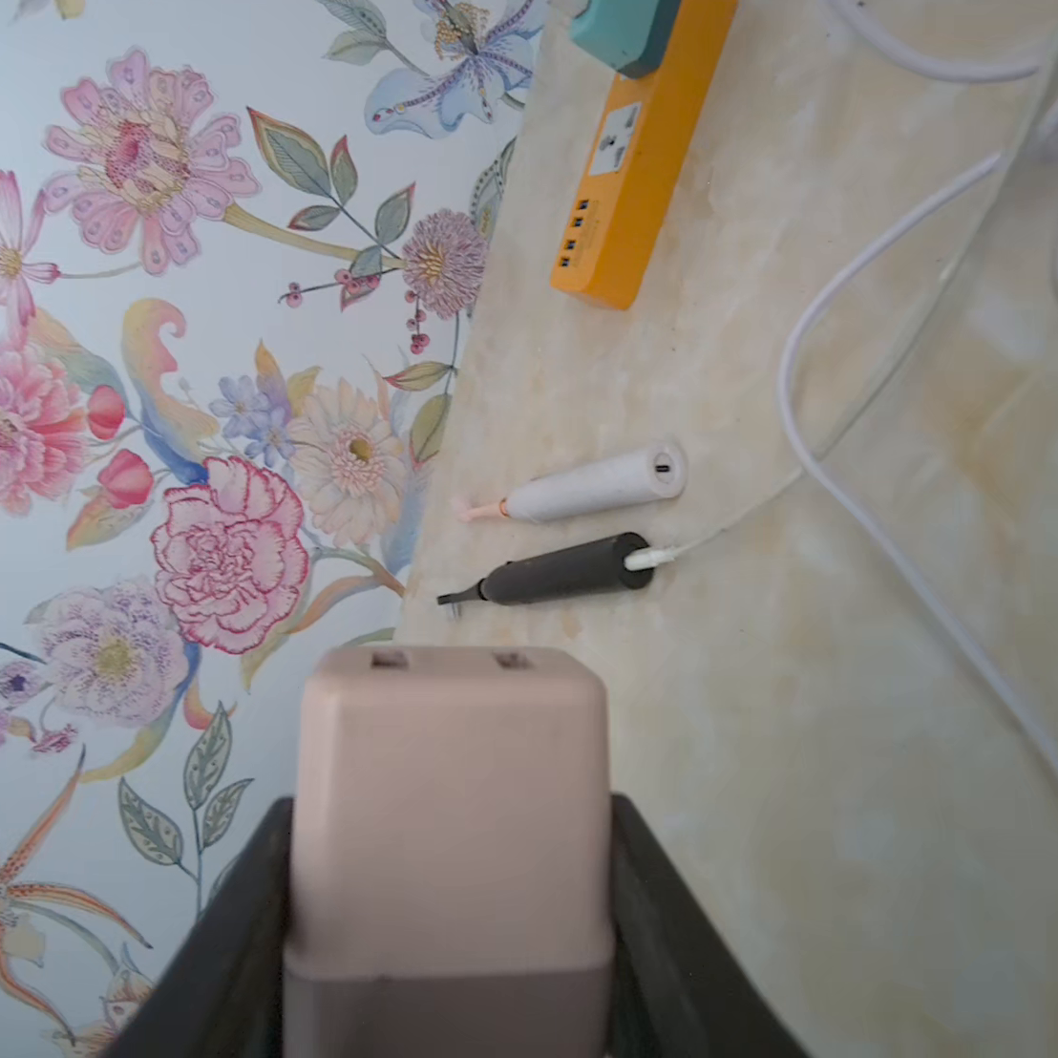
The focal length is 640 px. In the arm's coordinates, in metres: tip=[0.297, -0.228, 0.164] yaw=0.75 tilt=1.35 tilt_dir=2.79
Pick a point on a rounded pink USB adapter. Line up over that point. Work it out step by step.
Rounded pink USB adapter: pixel (445, 804)
Spot straight below the gripper: (1042, 867)
Offset right in the image ≈ 0.020 m, after correcting for the viewing angle (in raw pixels, the point is left of the landing spot)
Offset up in the image ≈ 0.001 m
Image right, in the arm's axes = (cos(yaw), sin(yaw)) = (cos(0.75), sin(0.75)) = (0.732, 0.682)
Image up, in the arm's axes = (-sin(yaw), cos(yaw)) = (-0.682, 0.732)
Move = offset right × image right + offset up × image up = 0.020 × (0.732, 0.682) + 0.001 × (-0.682, 0.732) = (0.014, 0.014) m
Target = tip + move = (0.297, -0.228) + (0.014, 0.014) = (0.311, -0.214) m
Distance to move = √(0.014² + 0.014²) = 0.01980 m
Lined up before moving (within 0.02 m)? 0.01980 < 0.02, so yes
